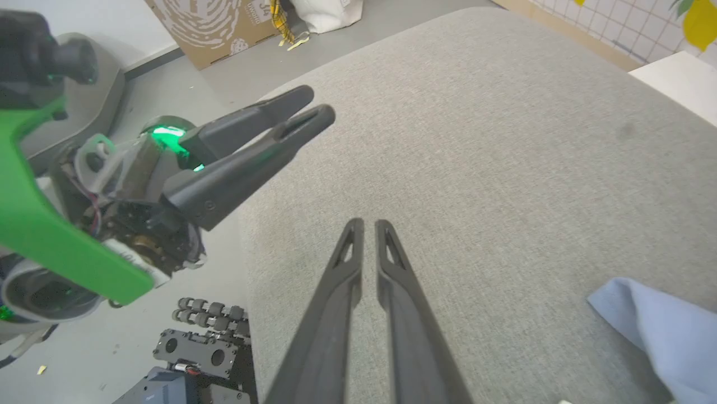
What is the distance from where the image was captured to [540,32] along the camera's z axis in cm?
37.6

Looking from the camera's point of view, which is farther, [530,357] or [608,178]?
[608,178]

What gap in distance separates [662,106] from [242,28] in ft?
5.454

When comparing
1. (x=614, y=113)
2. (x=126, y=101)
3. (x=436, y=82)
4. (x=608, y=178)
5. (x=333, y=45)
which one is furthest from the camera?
(x=126, y=101)

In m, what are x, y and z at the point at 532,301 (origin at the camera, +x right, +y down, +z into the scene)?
(0.125, 0.073, 0.195)

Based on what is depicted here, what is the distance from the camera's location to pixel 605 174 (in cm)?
23.3

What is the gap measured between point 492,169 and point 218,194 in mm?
237

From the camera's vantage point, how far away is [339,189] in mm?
305

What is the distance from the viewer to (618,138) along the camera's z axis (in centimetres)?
25.0

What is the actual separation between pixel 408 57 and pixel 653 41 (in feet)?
2.355

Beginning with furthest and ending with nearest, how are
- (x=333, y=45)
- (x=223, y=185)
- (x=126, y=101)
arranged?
(x=126, y=101)
(x=333, y=45)
(x=223, y=185)

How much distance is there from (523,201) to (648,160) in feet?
0.392

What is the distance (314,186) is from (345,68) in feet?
0.773

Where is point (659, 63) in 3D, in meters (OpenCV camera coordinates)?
(0.670, -0.304, 0.570)

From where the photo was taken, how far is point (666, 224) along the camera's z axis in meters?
0.199

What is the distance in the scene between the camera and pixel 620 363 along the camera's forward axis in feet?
0.536

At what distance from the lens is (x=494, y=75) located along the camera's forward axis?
338 mm

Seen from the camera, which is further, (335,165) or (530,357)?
(335,165)

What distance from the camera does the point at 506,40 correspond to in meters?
0.381

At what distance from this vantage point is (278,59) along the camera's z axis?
1328 millimetres

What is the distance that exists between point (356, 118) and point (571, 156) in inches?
9.38

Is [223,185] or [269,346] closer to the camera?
[223,185]

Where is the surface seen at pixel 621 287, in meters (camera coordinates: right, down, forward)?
(0.176, 0.058, 0.177)
